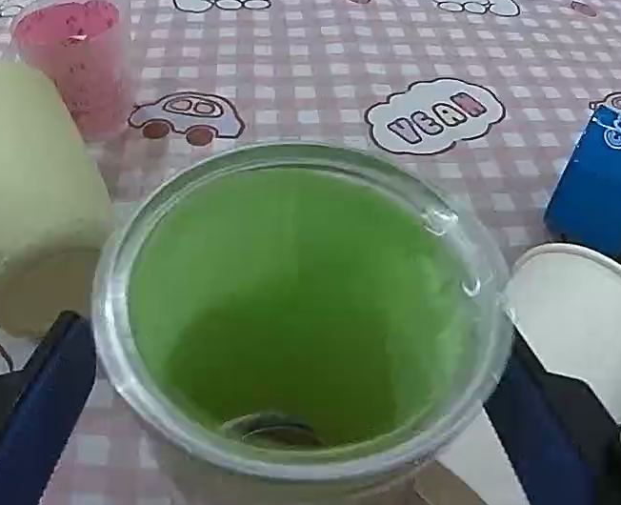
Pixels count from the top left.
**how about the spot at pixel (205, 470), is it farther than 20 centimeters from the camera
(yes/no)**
No

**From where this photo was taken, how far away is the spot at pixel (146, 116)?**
The camera is 32.2 centimeters from the spot at pixel (146, 116).

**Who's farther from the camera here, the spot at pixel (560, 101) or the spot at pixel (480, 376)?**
Probably the spot at pixel (560, 101).

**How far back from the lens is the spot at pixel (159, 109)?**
Its depth is about 32.7 centimeters.

